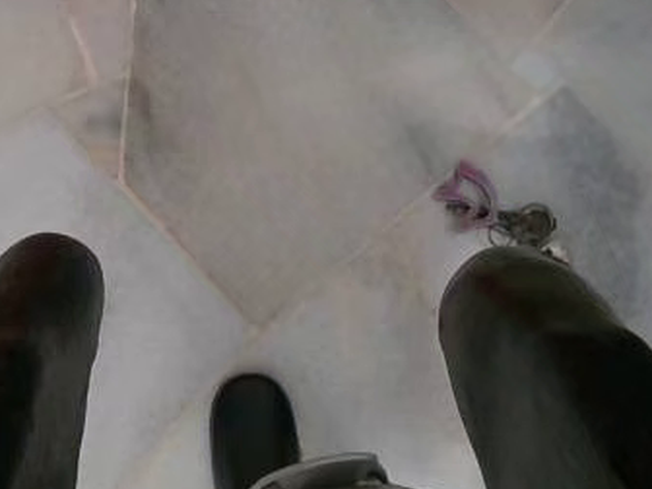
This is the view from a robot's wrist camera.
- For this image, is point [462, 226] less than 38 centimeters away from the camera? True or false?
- false
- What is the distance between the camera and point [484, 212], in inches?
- 27 inches
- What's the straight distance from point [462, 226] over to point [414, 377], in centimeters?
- 13 centimeters
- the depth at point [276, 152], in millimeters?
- 668 millimeters
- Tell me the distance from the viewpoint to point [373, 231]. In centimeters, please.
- 67 centimeters
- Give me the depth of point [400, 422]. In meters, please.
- 0.66 meters
